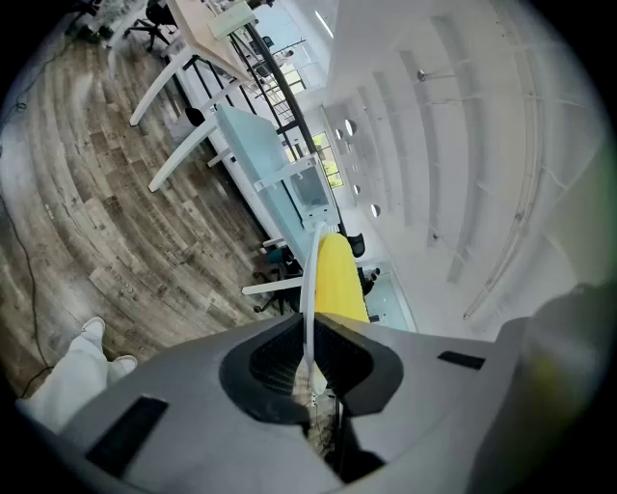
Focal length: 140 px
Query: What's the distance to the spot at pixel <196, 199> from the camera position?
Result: 1.02 metres
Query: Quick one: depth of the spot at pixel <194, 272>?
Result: 0.88 metres
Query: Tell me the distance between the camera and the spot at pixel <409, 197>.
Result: 4.44 metres
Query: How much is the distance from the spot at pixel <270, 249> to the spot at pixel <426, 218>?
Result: 4.85 metres
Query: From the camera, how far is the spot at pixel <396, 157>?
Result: 4.07 metres
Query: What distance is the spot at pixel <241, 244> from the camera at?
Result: 1.44 metres
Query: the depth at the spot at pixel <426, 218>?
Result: 3.89 metres
